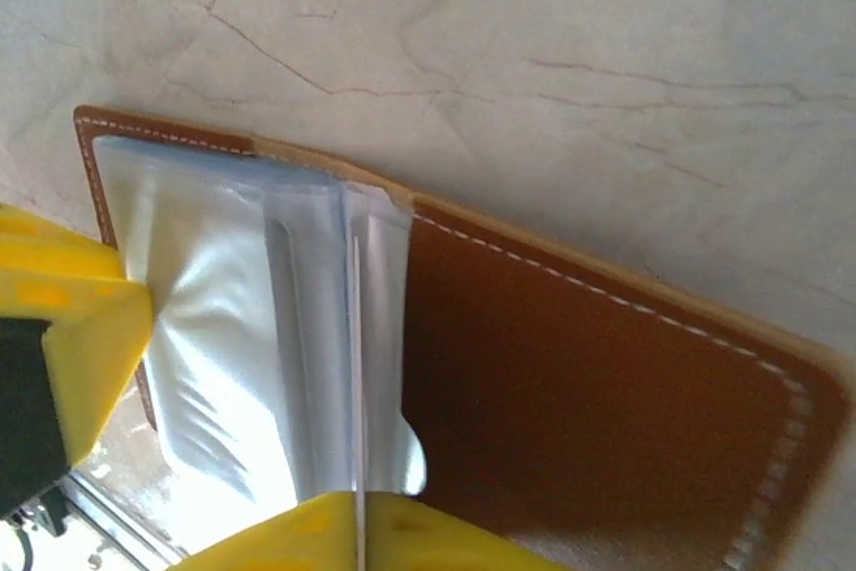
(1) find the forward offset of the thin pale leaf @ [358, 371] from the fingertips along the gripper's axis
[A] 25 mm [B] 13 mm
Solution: A
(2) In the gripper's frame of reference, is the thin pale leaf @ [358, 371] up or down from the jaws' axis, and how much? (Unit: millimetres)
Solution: Up: 11 mm.
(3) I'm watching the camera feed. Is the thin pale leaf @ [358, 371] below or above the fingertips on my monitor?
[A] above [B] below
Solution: A
